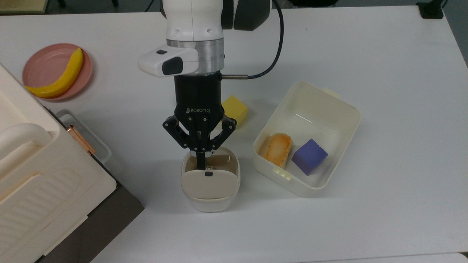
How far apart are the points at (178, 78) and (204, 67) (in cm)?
5.0
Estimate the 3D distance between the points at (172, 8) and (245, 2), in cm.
13.1
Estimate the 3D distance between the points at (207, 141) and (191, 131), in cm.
3.2
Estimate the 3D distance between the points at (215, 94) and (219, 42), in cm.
8.2
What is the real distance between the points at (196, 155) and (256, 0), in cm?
27.9
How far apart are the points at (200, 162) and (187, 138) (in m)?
0.048
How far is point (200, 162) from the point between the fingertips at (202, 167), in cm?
1.7
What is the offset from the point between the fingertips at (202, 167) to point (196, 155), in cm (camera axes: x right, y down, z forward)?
-0.9, -2.3, -1.6
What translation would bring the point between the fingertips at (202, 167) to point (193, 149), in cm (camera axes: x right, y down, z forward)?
-1.3, -3.5, -2.7
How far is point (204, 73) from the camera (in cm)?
50.0
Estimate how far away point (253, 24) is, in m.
0.557
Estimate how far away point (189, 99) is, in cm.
50.5
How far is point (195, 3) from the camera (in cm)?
44.4
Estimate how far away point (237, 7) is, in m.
0.529
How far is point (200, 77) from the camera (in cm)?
53.6
